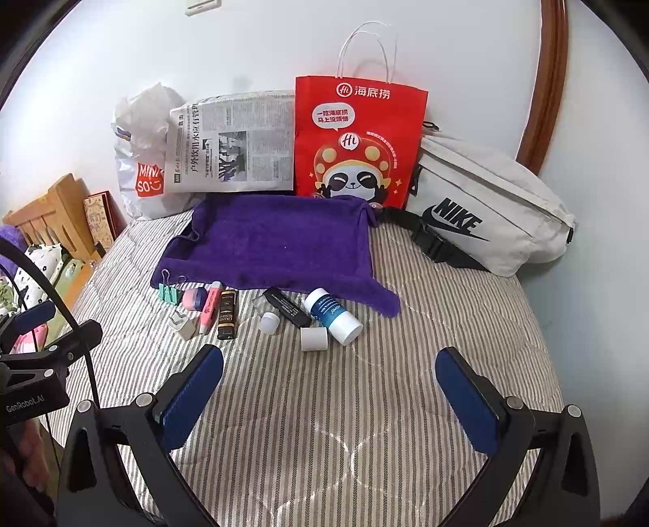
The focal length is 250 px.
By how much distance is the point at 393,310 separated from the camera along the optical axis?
0.327m

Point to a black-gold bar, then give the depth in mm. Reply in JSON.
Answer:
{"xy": [227, 314], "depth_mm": 313}

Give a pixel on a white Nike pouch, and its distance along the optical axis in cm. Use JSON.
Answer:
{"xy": [486, 206], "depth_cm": 35.4}

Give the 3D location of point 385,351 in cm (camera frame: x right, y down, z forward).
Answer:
(6.9, 9.5, 29.9)

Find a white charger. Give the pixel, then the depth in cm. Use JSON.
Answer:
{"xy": [182, 324], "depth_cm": 27.7}

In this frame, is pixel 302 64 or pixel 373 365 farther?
pixel 302 64

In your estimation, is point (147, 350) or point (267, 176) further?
point (267, 176)

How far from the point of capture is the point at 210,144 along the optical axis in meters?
0.403

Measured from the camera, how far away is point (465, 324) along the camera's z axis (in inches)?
13.01

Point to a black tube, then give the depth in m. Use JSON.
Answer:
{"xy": [288, 306], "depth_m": 0.326}

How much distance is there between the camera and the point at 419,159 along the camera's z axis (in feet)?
1.359

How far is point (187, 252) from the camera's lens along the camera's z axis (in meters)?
0.388

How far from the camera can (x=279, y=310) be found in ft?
1.078

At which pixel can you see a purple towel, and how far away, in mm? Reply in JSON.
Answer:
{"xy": [280, 243], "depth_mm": 423}

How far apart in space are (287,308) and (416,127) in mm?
373

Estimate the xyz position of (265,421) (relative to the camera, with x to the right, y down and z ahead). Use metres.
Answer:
(-0.071, 0.158, 0.231)

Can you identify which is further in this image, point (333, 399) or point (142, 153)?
point (142, 153)

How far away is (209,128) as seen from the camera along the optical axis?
1.255ft

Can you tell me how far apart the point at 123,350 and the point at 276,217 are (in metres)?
0.368

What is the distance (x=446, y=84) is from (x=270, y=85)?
367 millimetres

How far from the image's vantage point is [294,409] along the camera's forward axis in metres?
0.243

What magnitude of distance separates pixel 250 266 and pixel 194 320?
11.3cm

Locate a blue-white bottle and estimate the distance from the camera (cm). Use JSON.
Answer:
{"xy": [333, 316], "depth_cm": 29.4}
